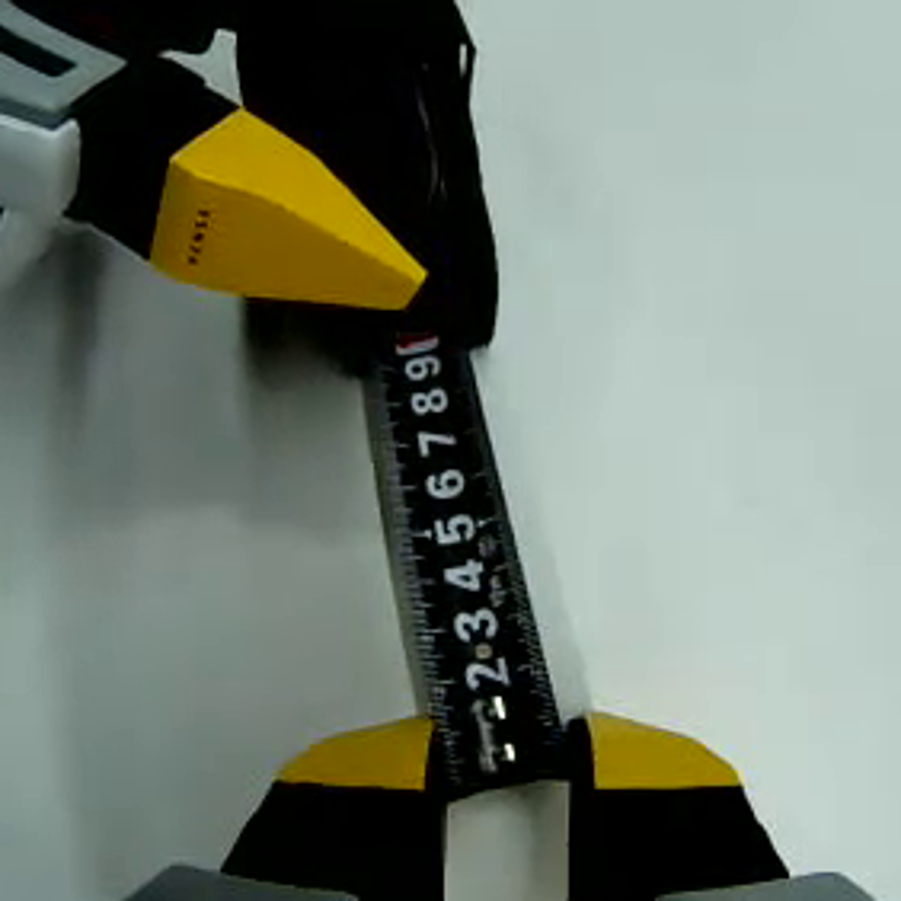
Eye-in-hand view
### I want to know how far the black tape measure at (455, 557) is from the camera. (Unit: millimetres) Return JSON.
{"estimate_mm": 115}

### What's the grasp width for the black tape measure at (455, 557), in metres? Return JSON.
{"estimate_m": 0.022}

